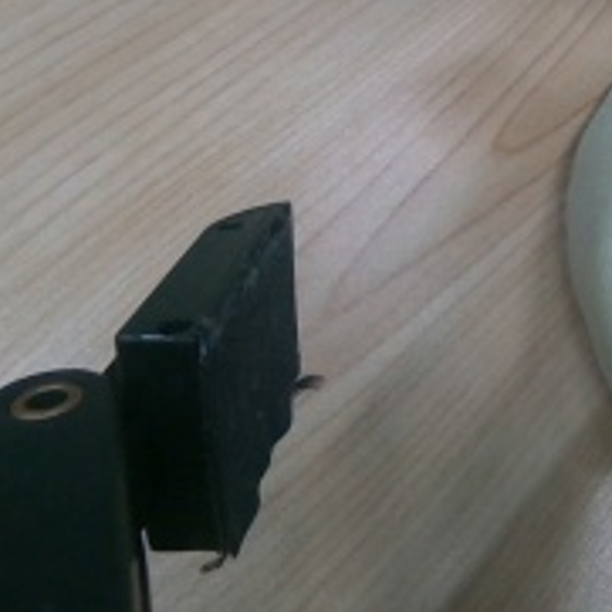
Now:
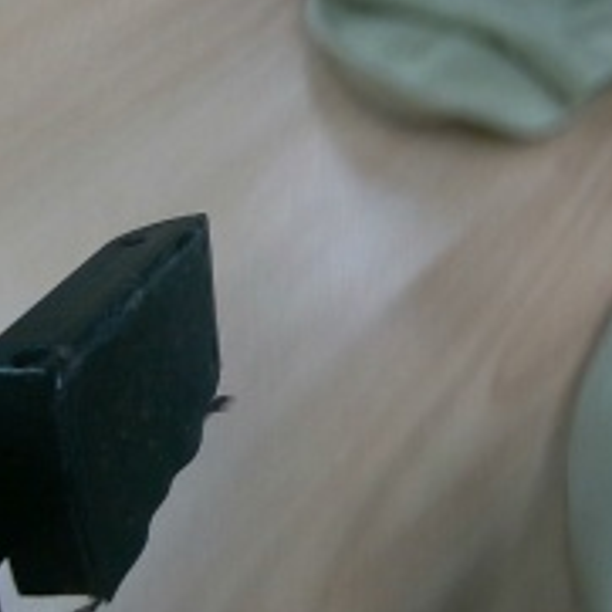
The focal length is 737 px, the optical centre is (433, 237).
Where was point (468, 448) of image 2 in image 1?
[469, 194]
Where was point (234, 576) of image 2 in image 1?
hidden
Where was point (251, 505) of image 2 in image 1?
hidden
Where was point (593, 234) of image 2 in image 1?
[593, 31]
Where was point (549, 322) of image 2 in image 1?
[549, 98]
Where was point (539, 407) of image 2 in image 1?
[538, 165]
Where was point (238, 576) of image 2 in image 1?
hidden
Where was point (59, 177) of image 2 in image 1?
out of view
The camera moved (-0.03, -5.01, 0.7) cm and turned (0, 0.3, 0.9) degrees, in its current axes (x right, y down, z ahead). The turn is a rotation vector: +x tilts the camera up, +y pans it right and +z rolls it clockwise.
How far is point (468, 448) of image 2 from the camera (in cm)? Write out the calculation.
Match in image 1: (469, 194)
Lens distortion: small
Without the rotation = (469, 194) rotated by (0, -0.3, -0.9) degrees = (464, 193)
Disparity in y = 193 − 448 = -255 px
Pixels from centre = 193 − 237 = -44 px
Depth = (focal length × move down − pixels from centre × move ahead) ÷ disparity = (737 × (-5.01) − (-44) × 0.7) ÷ (-255) = (-3692.37 − (-30.8)) ÷ (-255) = -3661.57 ÷ (-255) = 14.4 cm
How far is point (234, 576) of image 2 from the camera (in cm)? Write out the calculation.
Match in image 1: hidden, so can't triangulate
Depth ≈ 12.9 cm
